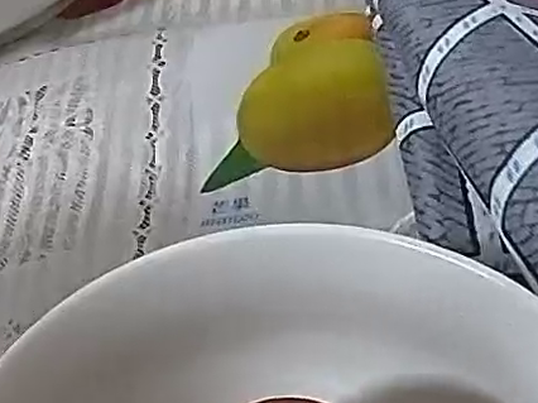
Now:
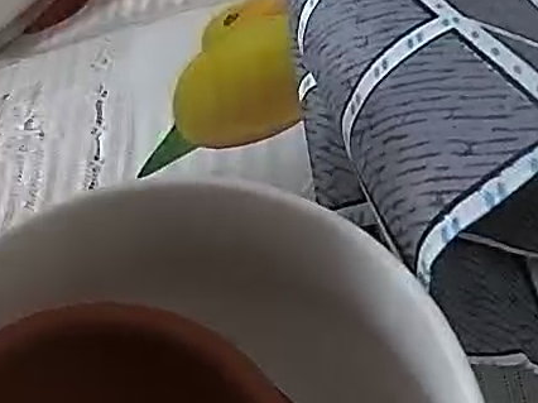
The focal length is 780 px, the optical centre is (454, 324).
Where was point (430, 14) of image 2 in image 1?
out of view
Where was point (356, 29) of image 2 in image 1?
[505, 92]
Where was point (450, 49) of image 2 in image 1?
out of view
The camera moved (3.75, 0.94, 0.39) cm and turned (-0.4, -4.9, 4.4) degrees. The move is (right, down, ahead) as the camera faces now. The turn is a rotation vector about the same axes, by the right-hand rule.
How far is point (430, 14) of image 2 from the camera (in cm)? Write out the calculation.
Match in image 1: out of view, so can't triangulate
Depth by eye ≈ 13.4 cm
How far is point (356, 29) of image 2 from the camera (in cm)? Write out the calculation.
Match in image 1: (505, 92)
Lens distortion: too large to triangulate
Depth by eye ≈ 14.1 cm
